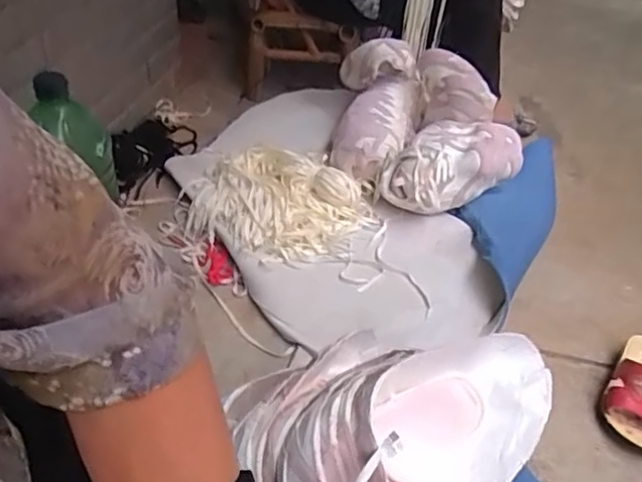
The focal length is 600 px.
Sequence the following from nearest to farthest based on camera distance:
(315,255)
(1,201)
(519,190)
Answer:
(1,201), (315,255), (519,190)

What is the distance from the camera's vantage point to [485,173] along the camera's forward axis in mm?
1171

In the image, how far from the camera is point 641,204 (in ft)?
4.692

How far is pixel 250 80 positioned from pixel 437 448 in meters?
1.179

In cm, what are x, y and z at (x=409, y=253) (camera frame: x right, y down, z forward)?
(16.7, 2.5, 115.6)

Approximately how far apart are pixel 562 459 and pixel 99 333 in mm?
809

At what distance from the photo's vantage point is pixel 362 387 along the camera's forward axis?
56.0 centimetres

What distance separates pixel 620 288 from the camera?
3.819 ft

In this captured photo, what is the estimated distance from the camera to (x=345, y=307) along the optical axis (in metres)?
1.028

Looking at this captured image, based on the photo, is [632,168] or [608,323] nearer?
[608,323]

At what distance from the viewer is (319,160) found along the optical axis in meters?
1.237

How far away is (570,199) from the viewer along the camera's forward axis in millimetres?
1418

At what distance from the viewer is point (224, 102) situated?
1.623 meters

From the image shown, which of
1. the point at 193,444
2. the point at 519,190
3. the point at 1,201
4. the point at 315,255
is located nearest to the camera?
the point at 1,201

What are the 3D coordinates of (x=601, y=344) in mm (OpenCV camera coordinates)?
(477, 177, 1056)

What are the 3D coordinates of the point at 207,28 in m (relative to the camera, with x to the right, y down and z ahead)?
(-0.336, -0.622, 1.765)

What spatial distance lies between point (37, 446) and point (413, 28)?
50.55 inches

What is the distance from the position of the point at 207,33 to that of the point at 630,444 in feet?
4.769

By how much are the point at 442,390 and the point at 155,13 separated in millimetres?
1083

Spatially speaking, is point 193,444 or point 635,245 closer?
point 193,444

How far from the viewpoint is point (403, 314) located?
1028 millimetres

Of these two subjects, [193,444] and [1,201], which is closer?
[1,201]

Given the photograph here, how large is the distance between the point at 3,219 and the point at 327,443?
1.251ft
